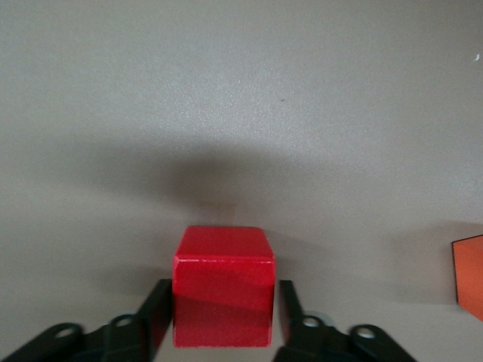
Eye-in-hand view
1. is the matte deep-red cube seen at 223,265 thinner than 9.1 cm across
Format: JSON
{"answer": true}
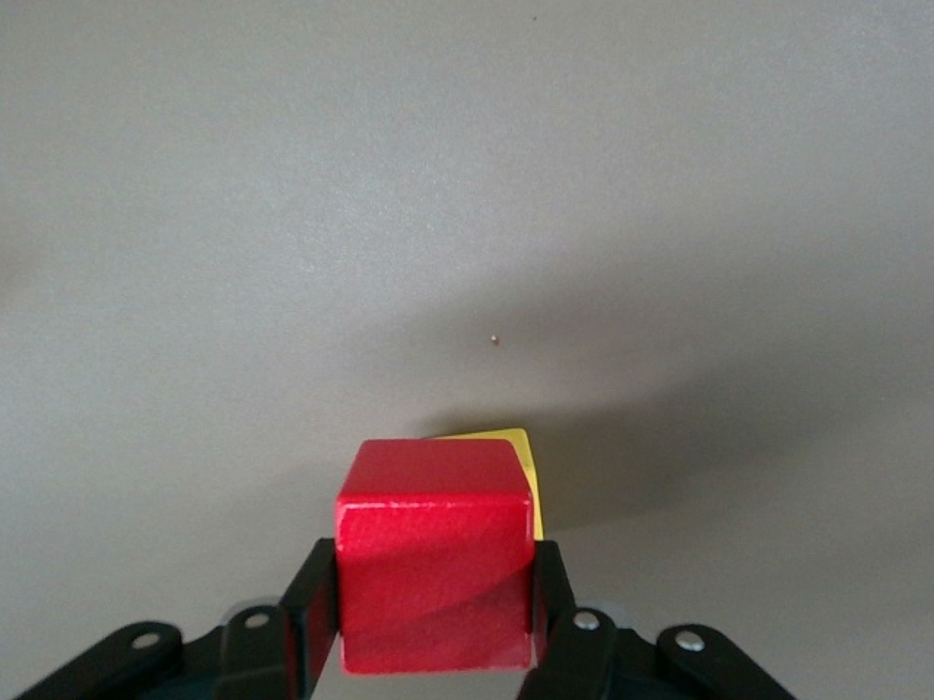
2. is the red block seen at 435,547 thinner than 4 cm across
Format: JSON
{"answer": false}
